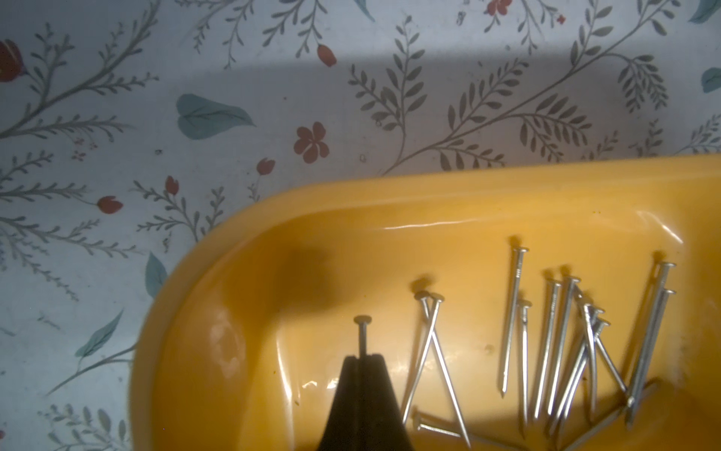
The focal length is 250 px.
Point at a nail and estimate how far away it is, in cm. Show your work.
Pixel: (519, 251)
Edges: (501, 379), (521, 247)
Size in the image = √((521 − 501)² + (379 − 247)²) = 134 px
Physical size ≈ 6.6 cm
Distance from the camera = focal length × physical size / size in the image = 250 × 6.6 / 134 = 12.3 cm
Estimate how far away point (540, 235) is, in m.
0.126
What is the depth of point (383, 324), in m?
0.123
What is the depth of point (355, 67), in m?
0.115
